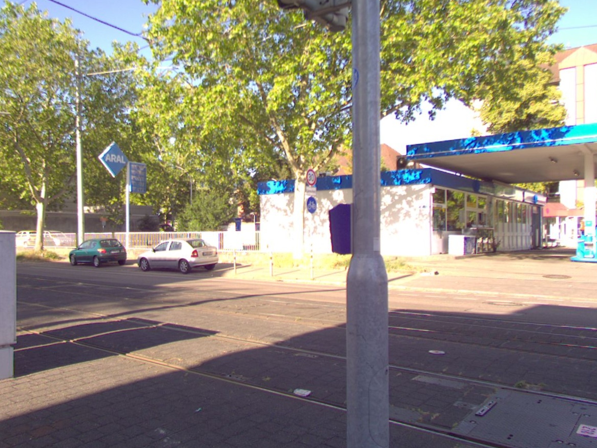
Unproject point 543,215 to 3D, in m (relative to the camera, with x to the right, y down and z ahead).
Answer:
(19.58, -0.66, 44.43)

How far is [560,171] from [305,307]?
25.4 meters

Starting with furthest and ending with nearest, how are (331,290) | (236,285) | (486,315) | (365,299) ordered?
(236,285) → (331,290) → (365,299) → (486,315)

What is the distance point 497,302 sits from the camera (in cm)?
1186

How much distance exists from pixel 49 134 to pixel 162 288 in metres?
23.6

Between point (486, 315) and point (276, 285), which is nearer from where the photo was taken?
point (486, 315)

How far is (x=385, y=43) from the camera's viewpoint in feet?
6.45

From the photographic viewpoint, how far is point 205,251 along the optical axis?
2095 cm

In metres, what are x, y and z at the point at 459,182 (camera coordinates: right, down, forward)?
(7.90, -2.01, 26.86)

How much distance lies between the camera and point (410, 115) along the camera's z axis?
832 inches

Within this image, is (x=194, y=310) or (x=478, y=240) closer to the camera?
(x=194, y=310)

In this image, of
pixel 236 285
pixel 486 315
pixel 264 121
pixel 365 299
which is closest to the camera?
pixel 486 315

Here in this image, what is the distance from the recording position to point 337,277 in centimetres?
1836

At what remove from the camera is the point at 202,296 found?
11478 mm

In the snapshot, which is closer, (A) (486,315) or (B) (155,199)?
(A) (486,315)

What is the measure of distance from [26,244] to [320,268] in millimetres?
26803

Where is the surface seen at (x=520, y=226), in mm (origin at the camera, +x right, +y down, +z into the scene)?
(15221, 159, 37998)

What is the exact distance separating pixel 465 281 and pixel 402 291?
2.97 m

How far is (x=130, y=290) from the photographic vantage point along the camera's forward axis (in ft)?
40.9

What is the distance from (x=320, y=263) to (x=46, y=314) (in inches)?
523

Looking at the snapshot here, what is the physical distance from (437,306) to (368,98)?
8.84m

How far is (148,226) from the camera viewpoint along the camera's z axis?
5315cm

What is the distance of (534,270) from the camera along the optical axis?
18881 millimetres
